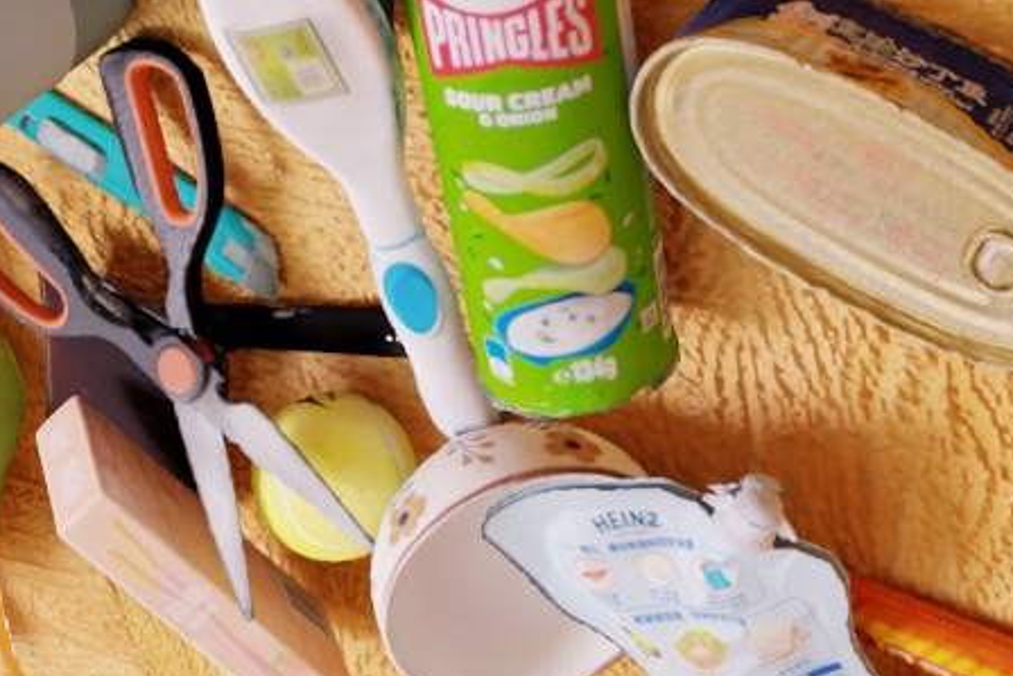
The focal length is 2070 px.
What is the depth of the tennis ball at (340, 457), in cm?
81.0
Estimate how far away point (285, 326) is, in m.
0.807
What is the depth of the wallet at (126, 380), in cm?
87.6
